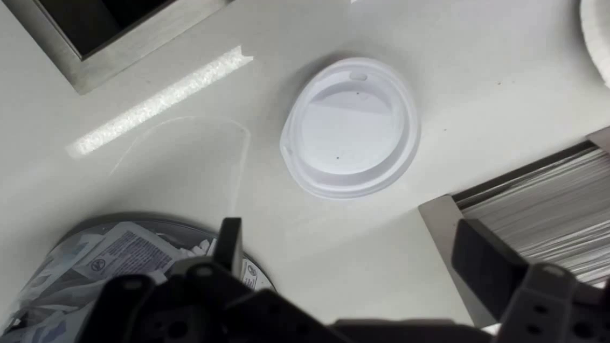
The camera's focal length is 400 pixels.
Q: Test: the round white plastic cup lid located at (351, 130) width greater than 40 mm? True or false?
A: True.
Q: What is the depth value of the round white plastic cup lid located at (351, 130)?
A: About 265 mm.
